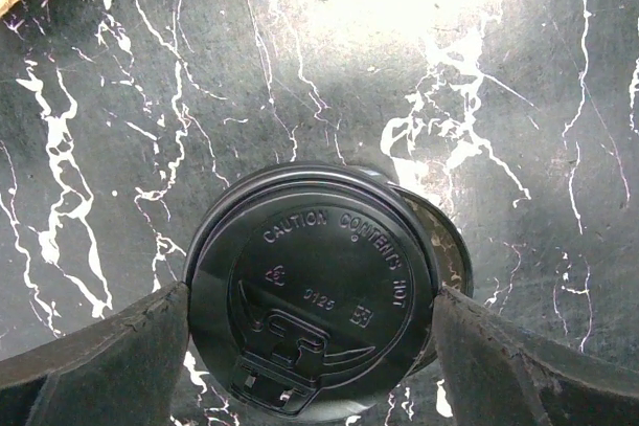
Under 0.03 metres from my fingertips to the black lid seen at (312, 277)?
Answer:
Yes
